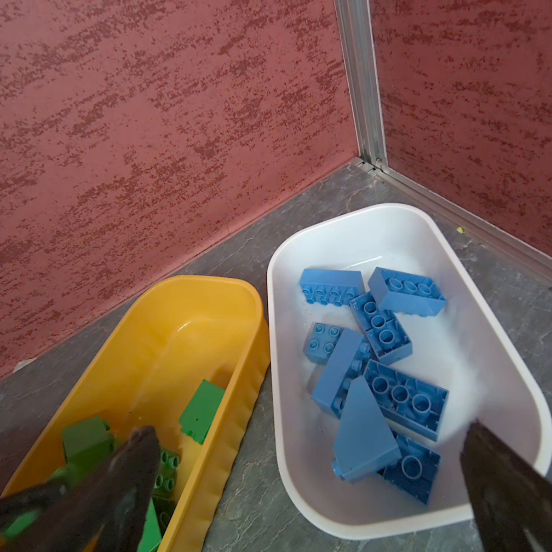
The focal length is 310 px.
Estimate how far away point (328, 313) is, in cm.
33.2
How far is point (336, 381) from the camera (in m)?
0.251
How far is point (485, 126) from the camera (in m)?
0.345
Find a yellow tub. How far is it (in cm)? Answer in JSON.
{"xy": [190, 334], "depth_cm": 36.6}
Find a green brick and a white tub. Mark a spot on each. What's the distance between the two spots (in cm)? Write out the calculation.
Green brick: pixel (197, 418), depth ≈ 26.6 cm
White tub: pixel (463, 357), depth ≈ 26.0 cm
Difference across the image ≈ 23.1 cm
Depth difference = 26.6 - 26.0 = 0.6 cm
Straight-line distance = sqrt(difference across the image^2 + depth difference^2) = sqrt(23.1^2 + 0.6^2) = 23.1 cm
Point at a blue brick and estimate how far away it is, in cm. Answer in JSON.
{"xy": [402, 292], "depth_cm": 27.4}
